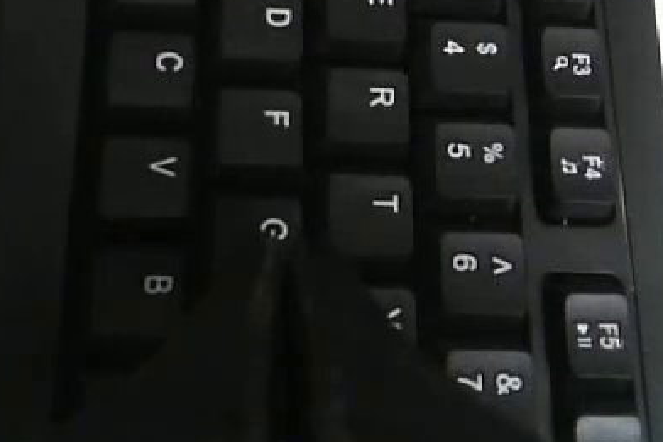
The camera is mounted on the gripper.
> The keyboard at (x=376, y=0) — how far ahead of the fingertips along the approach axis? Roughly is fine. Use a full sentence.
For the fingertips to be even with the keyboard at (x=376, y=0), the arm must advance 2 inches.
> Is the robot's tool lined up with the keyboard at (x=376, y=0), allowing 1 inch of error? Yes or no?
no
